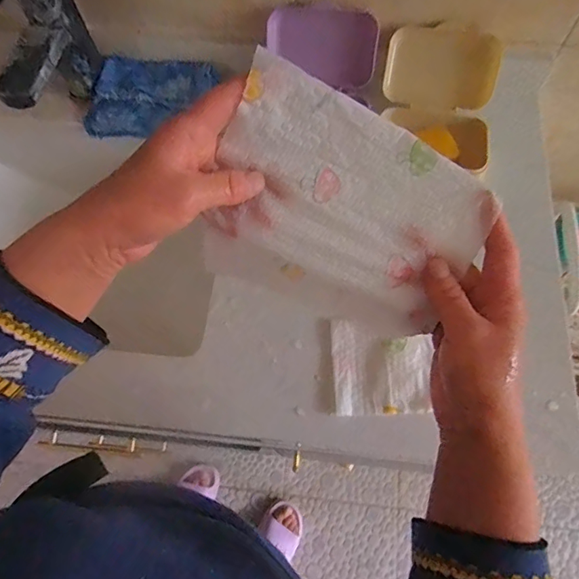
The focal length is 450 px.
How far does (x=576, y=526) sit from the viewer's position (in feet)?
3.712

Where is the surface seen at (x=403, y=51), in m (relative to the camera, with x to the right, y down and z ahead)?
(0.139, -0.289, 0.545)

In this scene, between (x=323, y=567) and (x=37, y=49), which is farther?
(x=323, y=567)

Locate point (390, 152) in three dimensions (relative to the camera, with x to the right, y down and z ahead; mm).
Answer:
(69, -93, 305)

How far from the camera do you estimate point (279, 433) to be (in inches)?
17.67

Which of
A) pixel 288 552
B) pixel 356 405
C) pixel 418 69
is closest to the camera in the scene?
pixel 356 405

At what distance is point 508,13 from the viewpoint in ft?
1.664

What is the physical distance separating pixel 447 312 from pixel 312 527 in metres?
1.033

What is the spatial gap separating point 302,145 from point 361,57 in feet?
1.079

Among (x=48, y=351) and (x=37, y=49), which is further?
(x=37, y=49)

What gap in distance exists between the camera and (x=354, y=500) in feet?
3.796

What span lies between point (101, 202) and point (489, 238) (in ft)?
0.809

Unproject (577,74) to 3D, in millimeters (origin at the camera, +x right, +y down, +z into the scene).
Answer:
(377, -280, 586)

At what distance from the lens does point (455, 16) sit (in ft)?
1.697

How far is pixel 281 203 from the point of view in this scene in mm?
306

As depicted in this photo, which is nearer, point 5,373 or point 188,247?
point 5,373

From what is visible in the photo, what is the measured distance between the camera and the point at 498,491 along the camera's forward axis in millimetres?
268

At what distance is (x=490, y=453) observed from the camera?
0.273 metres

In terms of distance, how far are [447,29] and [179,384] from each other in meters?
0.505

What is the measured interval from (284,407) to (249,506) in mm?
841

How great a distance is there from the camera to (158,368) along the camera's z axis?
0.461 m

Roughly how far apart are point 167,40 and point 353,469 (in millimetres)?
1050

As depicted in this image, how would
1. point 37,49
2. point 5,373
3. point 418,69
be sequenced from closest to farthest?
point 5,373 < point 37,49 < point 418,69
